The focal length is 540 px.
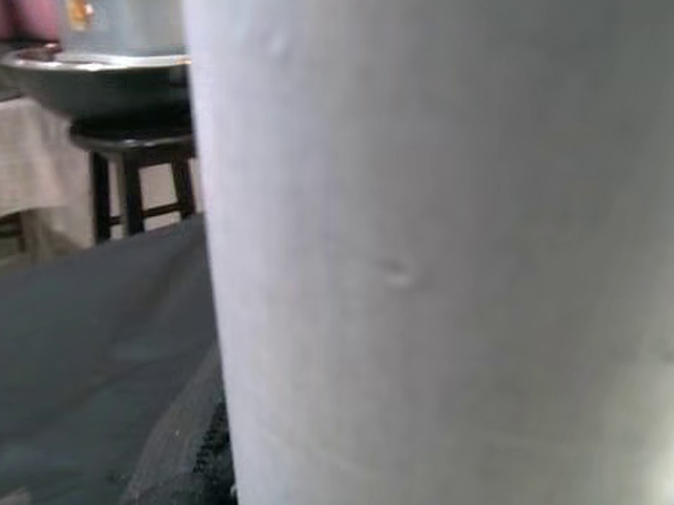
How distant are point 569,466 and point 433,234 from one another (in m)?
0.028

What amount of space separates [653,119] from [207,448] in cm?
5.6

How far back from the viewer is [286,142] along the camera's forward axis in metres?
0.044

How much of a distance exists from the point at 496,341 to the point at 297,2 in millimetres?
31

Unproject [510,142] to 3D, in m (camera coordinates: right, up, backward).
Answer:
(0.013, 0.008, -0.039)

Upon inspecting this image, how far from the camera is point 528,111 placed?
0.126 ft

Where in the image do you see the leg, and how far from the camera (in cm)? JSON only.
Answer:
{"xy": [448, 231], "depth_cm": 4.3}

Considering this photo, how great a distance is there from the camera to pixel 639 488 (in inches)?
2.18

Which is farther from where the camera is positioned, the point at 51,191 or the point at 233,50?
the point at 51,191

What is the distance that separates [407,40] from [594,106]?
1.4 cm

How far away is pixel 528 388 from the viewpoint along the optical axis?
4.8 centimetres

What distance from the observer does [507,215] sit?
0.042 metres

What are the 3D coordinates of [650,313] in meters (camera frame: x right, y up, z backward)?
(0.027, -0.005, -0.046)

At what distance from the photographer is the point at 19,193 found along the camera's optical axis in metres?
0.932

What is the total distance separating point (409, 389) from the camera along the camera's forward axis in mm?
49

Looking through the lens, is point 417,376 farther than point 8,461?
No

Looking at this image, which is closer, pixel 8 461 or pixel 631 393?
pixel 631 393

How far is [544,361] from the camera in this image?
0.153ft
